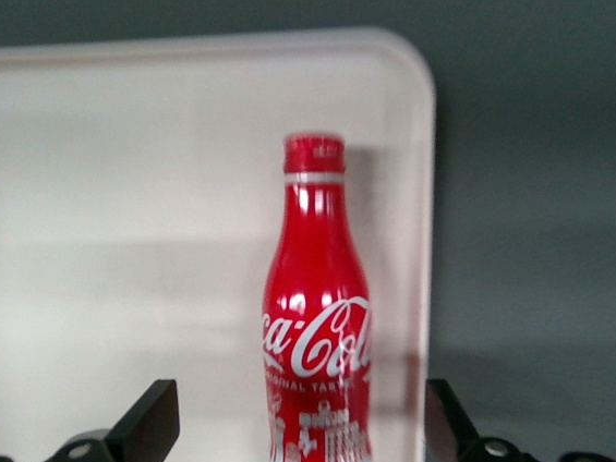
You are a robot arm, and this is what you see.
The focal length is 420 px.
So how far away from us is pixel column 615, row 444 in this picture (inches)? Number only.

8.6

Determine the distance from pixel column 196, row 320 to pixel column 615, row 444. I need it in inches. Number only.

9.7

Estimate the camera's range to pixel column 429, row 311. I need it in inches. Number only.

9.1

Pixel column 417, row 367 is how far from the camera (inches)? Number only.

9.2

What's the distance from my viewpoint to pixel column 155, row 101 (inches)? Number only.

9.9

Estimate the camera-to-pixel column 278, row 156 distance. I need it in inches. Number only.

9.5

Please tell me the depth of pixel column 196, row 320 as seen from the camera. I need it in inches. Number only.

10.0

